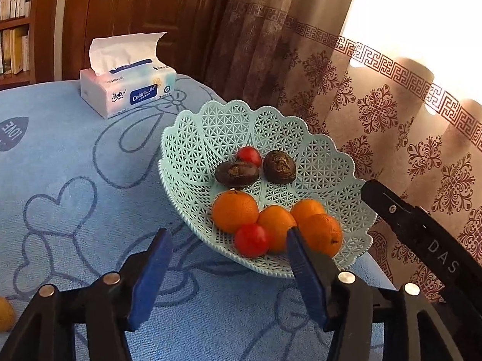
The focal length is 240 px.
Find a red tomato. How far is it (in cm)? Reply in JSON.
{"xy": [251, 240], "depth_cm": 16.5}
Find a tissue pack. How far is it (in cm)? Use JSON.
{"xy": [121, 88], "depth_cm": 26.8}
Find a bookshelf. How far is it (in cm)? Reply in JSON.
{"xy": [40, 69], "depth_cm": 72.4}
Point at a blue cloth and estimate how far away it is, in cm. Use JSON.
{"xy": [55, 201], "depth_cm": 16.8}
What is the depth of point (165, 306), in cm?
14.0
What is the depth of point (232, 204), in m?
0.184
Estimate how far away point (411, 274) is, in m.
0.373
